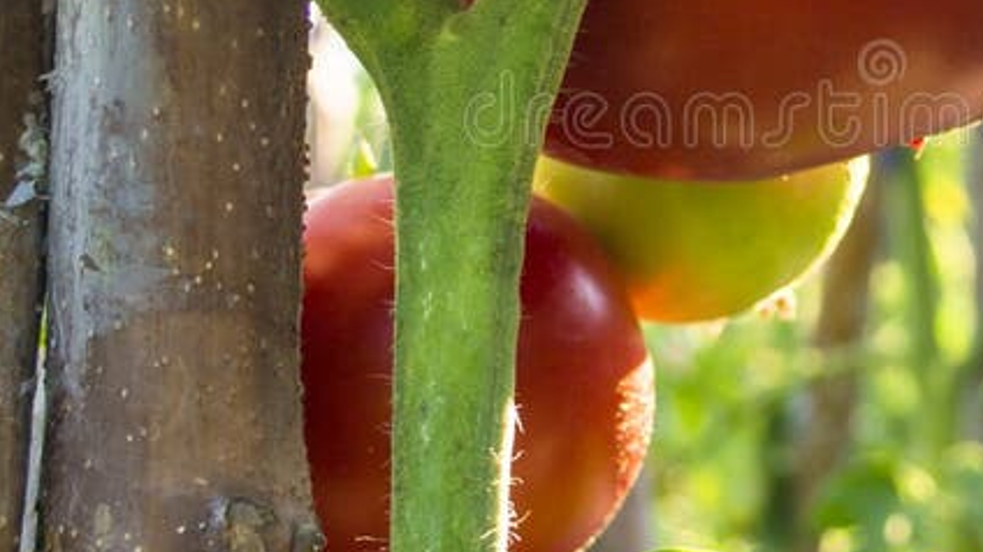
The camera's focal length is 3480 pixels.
Operator: If you measured from the camera, would the spot at pixel (212, 520) or the green unripe tomato at pixel (708, 233) be closer?
Robot: the spot at pixel (212, 520)
Operator: Work out how far the spot at pixel (698, 86) is from the camera's viewpoint.
Robot: 49.1 cm
Operator: In this picture, how far from the camera is the spot at pixel (485, 346)?
Robot: 42.7 cm
Operator: What's the distance to the spot at pixel (485, 462) from the camera position?
Robot: 42.4 cm
Operator: What is the direct line distance between the green unripe tomato at pixel (708, 233) and the spot at pixel (212, 520)?
Robot: 13.2 cm
